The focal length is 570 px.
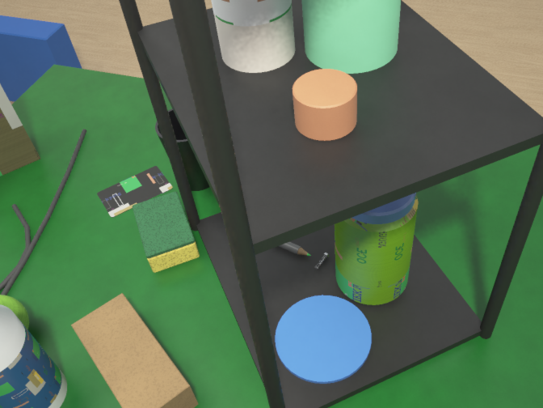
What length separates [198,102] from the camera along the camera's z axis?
0.24 metres

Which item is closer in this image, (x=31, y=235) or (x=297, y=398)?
(x=297, y=398)

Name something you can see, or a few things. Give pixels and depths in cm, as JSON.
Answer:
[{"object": "cylinder", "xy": [325, 104], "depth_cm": 36.1}, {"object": "coaster", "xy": [323, 339], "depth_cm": 56.4}, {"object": "box", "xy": [132, 359], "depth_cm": 54.2}]

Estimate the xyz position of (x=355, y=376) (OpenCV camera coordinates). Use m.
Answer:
(0.081, 0.165, 0.539)

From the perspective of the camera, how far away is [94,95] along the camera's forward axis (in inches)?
35.82

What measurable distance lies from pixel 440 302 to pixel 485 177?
0.686 ft

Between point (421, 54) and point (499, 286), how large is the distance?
0.22 meters

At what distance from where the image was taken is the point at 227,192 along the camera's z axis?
282 mm

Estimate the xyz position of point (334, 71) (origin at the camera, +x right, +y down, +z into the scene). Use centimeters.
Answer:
(4.3, -9.0, 38.4)

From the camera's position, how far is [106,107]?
88.7 centimetres

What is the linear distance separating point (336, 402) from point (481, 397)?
0.448ft

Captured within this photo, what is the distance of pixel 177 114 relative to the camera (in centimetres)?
41.6

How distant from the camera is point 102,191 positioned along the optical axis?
0.76 m

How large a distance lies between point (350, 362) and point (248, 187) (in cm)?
26.4

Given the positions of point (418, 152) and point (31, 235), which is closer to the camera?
point (418, 152)

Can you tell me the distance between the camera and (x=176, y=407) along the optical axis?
0.53 m

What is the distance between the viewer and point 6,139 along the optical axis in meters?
0.77

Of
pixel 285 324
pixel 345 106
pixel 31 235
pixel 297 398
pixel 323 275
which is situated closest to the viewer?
pixel 345 106
